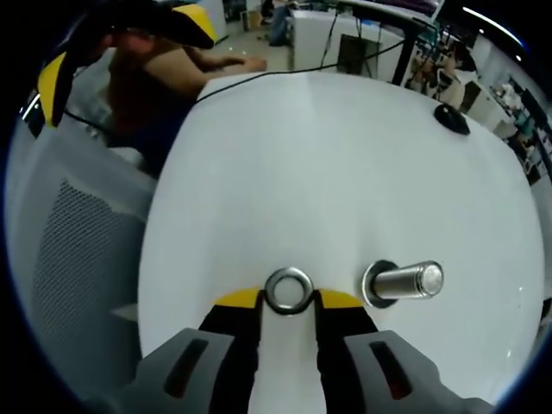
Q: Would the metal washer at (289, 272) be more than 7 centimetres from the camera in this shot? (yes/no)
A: yes
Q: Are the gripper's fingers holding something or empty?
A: They are closed around a metal ring.
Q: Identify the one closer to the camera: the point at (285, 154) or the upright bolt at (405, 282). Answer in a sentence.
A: I'd say the upright bolt.
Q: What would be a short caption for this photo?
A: Gripper with a metal ring at a white table
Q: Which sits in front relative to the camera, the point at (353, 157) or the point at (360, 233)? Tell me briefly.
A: Closer: the point at (360, 233)
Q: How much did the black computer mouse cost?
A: The photo can't show what the mouse cost.
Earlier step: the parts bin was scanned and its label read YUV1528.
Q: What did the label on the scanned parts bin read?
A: YUV1528
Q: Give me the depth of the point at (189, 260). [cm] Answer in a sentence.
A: That's 13.5 centimetres.
